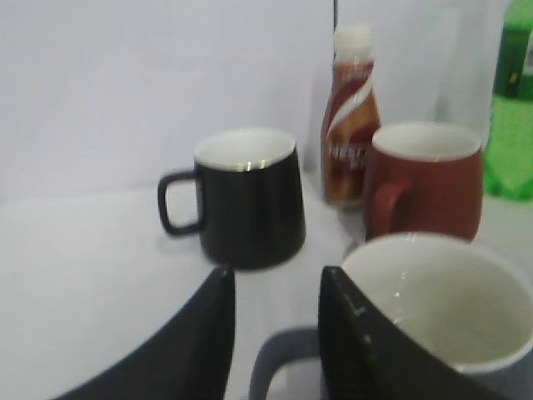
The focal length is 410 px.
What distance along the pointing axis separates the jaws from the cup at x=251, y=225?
16.8 centimeters
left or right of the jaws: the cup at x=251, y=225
Left
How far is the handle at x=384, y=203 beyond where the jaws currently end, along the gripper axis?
15.4 centimeters
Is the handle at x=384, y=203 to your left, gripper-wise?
No
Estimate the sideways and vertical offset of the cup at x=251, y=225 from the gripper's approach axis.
Left 1.5 centimeters and down 5.8 centimeters
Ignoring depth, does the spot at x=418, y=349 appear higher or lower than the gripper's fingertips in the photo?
Lower
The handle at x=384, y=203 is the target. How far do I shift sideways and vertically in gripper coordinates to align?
Right 7.5 centimeters and down 3.4 centimeters
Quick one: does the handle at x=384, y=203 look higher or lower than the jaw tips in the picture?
Higher
